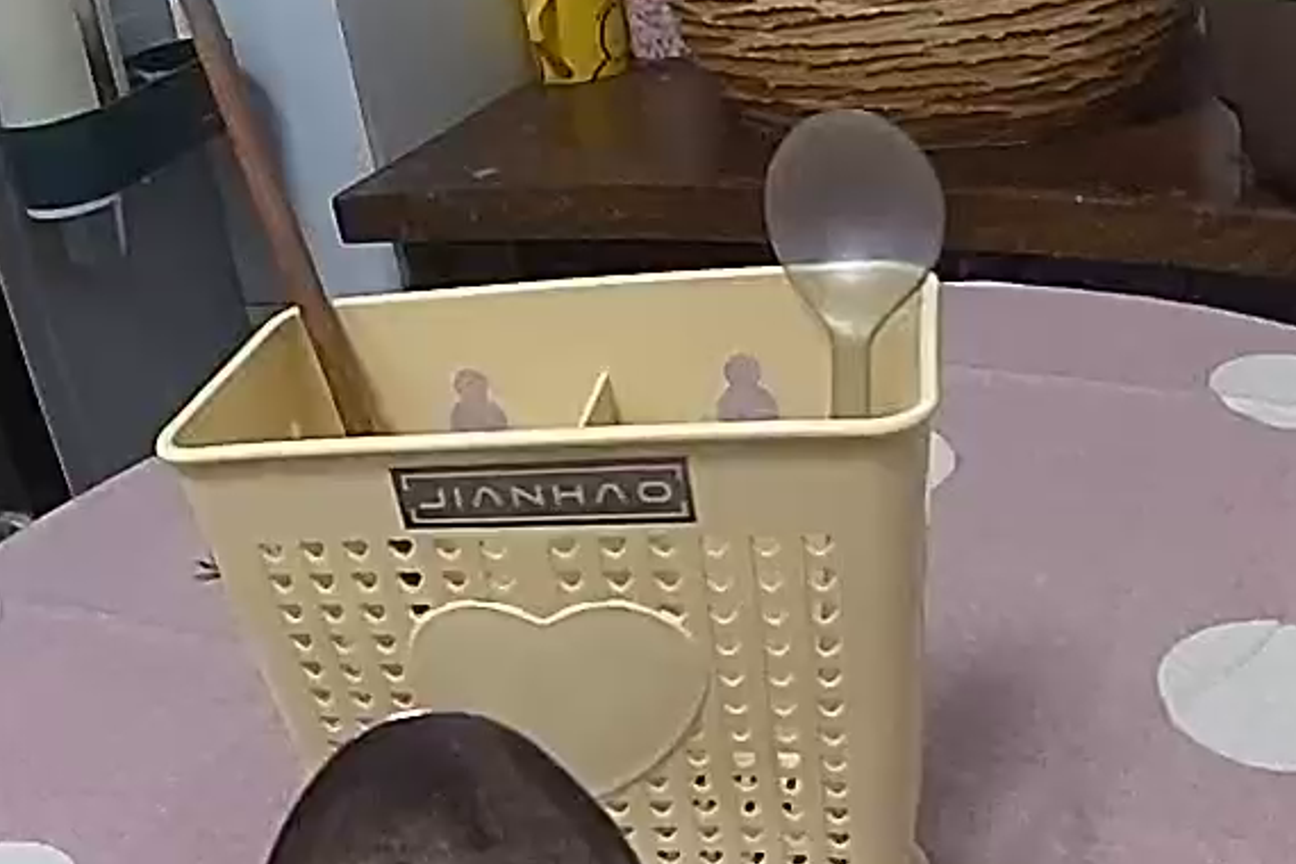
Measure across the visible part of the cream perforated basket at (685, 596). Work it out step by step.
Physical size: about 13.0 cm
Edge pixels: (248, 635), (921, 653)
Size in pixels = sqrt((921 - 248)^2 + (653 - 635)^2) = 673 px
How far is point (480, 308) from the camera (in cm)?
29.6
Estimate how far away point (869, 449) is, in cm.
21.3
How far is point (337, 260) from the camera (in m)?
1.086
